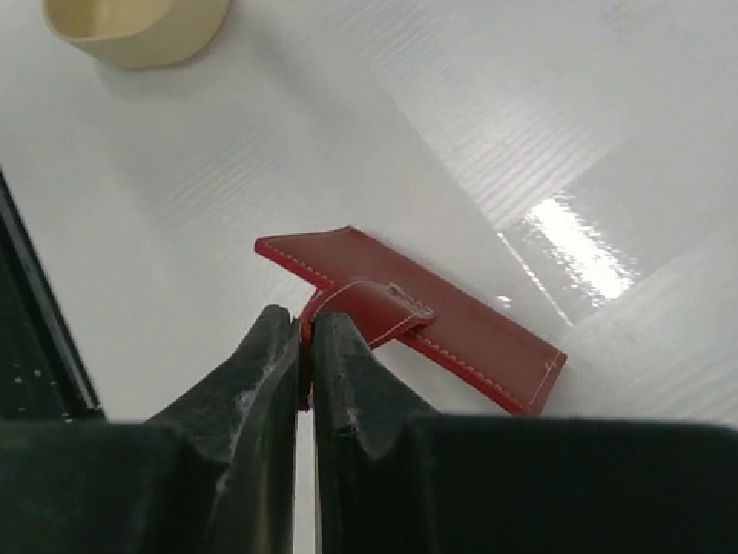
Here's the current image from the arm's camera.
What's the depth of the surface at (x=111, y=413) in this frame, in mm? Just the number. 300
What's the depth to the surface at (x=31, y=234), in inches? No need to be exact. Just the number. 13
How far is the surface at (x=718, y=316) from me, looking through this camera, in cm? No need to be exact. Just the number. 23
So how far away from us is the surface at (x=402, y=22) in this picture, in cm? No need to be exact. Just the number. 28
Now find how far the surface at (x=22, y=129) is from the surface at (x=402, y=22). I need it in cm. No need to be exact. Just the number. 24
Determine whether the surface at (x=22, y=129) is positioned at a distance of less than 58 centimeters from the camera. Yep
